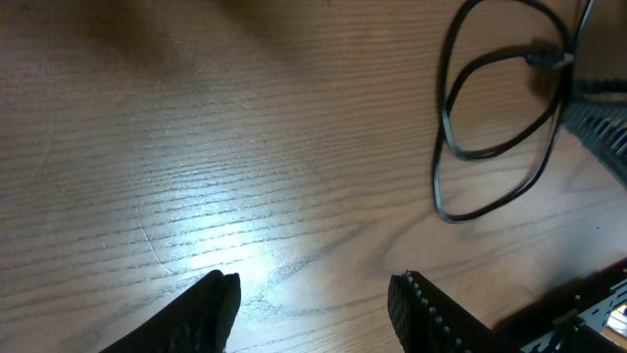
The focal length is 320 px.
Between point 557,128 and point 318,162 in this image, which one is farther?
point 557,128

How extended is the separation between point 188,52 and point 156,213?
85mm

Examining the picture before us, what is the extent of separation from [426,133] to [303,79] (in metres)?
0.10

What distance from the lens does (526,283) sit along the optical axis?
36.7 centimetres

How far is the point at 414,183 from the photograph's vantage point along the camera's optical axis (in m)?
0.24

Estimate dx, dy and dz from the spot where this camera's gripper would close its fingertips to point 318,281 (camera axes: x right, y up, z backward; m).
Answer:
(0.003, -0.044, -0.139)

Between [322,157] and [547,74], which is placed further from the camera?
[547,74]

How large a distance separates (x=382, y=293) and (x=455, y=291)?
0.09 metres

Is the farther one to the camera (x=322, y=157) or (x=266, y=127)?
(x=322, y=157)

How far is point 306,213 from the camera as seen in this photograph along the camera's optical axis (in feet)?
0.69

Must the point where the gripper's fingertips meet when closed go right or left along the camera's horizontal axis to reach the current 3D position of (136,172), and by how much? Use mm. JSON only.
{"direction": "left", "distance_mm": 89}

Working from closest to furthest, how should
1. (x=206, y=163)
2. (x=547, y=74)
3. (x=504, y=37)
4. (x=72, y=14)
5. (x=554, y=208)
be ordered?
1. (x=72, y=14)
2. (x=206, y=163)
3. (x=504, y=37)
4. (x=547, y=74)
5. (x=554, y=208)

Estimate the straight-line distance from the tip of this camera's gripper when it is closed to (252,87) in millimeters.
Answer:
113

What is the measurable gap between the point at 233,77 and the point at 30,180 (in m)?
0.10

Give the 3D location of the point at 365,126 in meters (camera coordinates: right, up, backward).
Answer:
(0.032, 0.032, -0.205)

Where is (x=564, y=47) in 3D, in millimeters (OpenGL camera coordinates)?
(202, 105, -255)

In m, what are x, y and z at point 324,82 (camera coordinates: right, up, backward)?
(0.005, 0.054, -0.183)

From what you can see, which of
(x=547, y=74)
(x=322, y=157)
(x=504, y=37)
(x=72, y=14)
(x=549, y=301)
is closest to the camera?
(x=72, y=14)

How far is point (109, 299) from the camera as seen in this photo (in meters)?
0.18

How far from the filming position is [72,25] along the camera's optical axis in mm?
130

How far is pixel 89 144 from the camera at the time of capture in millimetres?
147

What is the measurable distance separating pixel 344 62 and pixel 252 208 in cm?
10.2

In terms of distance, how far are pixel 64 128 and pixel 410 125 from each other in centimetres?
19.5

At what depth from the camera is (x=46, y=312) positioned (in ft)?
0.54

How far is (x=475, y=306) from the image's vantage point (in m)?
0.34

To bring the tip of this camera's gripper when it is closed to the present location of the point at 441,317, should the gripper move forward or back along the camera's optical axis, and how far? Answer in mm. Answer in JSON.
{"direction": "back", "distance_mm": 27}

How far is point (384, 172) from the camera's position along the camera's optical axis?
0.734ft
